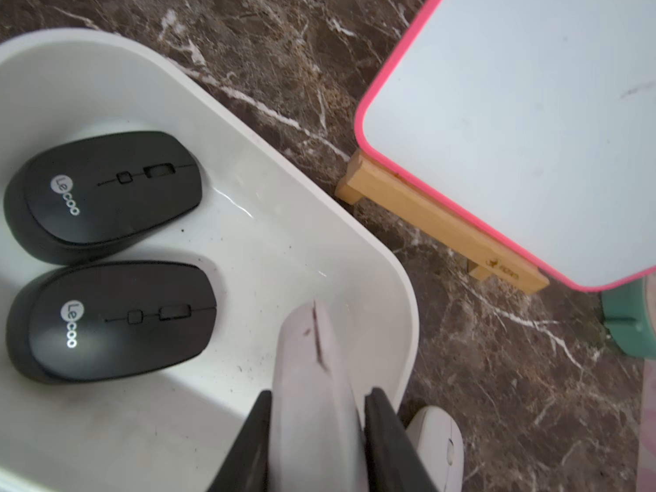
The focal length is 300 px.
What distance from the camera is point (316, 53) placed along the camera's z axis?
0.865ft

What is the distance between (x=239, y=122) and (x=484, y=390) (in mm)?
303

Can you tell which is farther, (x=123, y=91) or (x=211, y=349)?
(x=211, y=349)

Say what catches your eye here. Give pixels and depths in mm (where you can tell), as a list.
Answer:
- pale mouse (308, 354)
- white mouse (438, 450): 227 mm

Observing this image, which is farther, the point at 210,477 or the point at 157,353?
the point at 210,477

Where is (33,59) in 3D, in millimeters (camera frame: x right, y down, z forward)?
(-129, -76, 122)

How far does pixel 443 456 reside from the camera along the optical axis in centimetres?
22.8

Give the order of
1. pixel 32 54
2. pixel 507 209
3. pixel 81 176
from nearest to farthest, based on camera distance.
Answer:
pixel 32 54 < pixel 81 176 < pixel 507 209

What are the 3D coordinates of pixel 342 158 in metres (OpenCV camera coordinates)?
(0.012, -0.072, 0.259)

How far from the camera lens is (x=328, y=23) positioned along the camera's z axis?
274mm

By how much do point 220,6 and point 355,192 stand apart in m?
0.178

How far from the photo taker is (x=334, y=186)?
0.825 ft

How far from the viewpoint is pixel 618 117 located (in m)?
0.177

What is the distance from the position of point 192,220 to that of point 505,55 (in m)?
0.207

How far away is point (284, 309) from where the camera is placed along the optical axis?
0.217 m

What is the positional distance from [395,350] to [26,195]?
8.43 inches

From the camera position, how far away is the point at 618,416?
1.225 feet

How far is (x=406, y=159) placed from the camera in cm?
20.5
